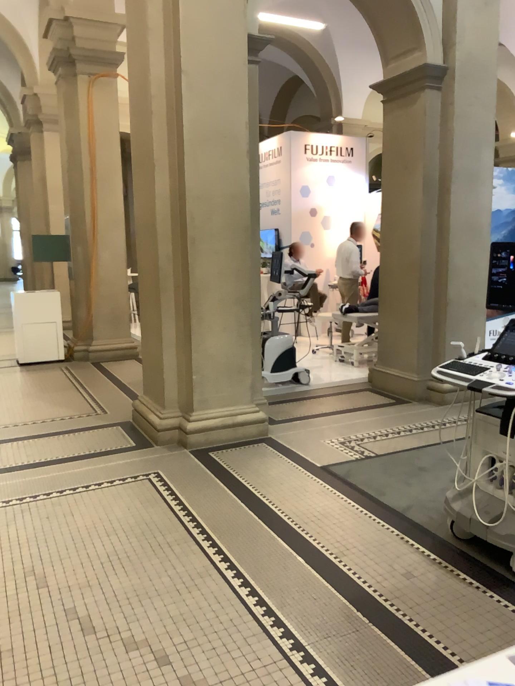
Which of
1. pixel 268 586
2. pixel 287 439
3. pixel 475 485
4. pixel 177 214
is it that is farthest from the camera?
pixel 287 439

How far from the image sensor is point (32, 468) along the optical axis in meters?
4.08

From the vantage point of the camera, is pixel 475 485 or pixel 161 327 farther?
pixel 161 327

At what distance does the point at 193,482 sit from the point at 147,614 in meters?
1.38

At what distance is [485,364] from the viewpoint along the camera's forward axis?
2.76m

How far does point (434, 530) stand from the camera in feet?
10.3

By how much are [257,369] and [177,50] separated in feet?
8.22

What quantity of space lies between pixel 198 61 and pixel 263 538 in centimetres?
336

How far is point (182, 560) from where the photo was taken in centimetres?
287

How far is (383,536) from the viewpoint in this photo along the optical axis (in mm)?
3076

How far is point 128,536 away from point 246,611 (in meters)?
0.94

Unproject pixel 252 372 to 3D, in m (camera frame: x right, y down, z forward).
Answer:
(-0.05, 0.26, 4.77)

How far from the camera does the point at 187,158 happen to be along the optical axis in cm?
427

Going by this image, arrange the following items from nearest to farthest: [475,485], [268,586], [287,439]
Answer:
[268,586] → [475,485] → [287,439]

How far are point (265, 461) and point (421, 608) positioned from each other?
6.11ft

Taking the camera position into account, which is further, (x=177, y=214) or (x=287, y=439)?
(x=287, y=439)

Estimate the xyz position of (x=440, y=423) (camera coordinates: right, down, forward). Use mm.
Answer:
(1561, 710, 4938)

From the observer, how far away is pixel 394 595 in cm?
255

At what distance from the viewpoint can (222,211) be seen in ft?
14.6

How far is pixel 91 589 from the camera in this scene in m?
2.64

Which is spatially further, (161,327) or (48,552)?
(161,327)

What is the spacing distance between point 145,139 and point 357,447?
294 cm

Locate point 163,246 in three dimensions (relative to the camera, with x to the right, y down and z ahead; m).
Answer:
(-0.74, -0.74, 4.48)
